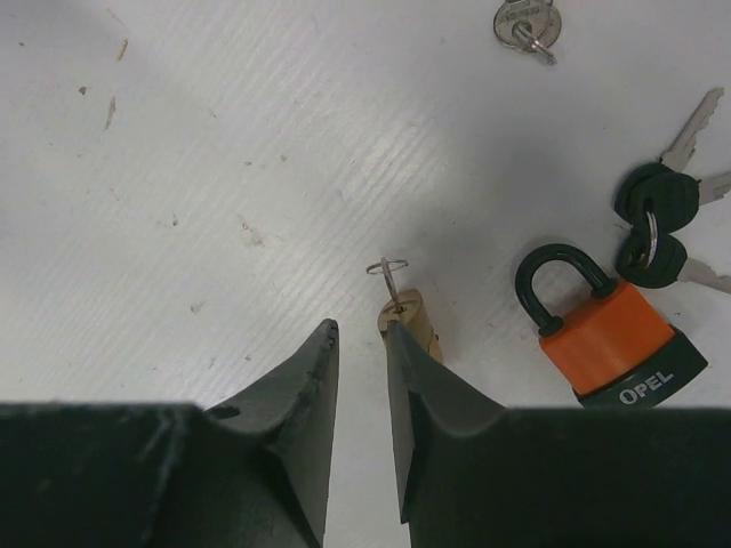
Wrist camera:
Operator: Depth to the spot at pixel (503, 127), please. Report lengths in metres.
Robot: 0.175 metres
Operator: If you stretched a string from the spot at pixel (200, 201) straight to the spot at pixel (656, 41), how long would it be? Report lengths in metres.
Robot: 0.194 metres
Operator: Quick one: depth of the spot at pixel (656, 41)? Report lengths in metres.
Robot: 0.159 metres
